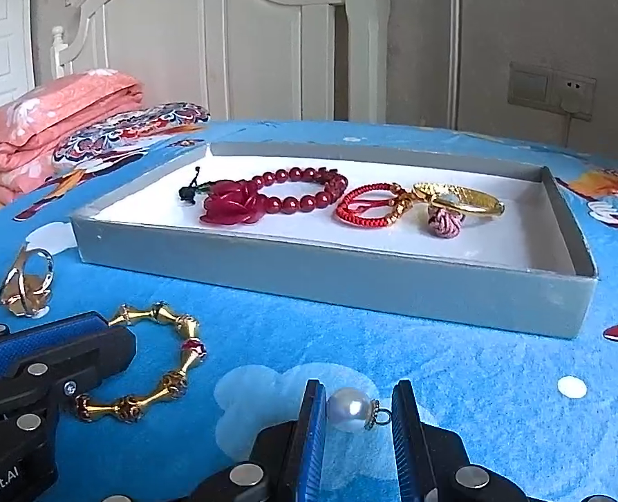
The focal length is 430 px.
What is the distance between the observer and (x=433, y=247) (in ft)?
0.78

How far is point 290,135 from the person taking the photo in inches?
20.53

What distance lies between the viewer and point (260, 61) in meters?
0.99

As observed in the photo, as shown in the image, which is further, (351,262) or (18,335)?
(351,262)

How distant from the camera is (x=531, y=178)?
288 mm

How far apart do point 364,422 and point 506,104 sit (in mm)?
815

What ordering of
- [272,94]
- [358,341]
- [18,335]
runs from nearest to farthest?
1. [18,335]
2. [358,341]
3. [272,94]

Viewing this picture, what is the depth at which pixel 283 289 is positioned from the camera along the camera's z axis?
0.20 m

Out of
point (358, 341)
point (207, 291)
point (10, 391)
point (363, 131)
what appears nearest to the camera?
point (10, 391)

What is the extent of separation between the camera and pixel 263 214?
0.925ft

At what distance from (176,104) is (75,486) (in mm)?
949

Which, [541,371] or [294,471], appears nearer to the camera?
[294,471]

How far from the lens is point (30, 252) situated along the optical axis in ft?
0.66

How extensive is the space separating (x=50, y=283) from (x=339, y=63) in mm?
826

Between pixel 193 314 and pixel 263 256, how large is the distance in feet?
0.15

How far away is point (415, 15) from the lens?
2.585 ft

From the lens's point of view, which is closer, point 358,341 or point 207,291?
point 358,341

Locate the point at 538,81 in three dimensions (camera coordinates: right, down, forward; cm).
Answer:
(43.6, -34.6, 70.4)

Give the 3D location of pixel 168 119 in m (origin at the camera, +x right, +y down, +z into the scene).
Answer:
(-0.297, -0.276, 0.832)

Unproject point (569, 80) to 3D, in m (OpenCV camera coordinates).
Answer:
(0.488, -0.346, 0.667)

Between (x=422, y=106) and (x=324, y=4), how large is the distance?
12.58 inches

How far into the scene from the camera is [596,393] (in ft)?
0.43

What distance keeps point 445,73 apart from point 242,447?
2.824 ft
